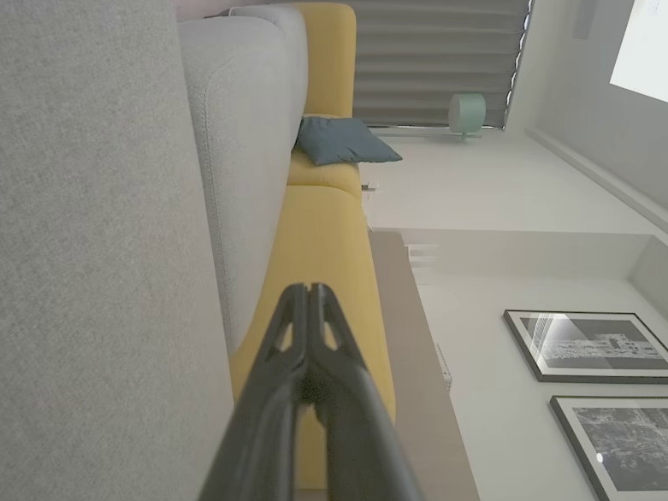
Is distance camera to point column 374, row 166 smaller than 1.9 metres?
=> no
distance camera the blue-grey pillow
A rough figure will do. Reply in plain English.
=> 2.0 metres or so.
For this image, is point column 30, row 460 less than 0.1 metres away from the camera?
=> no
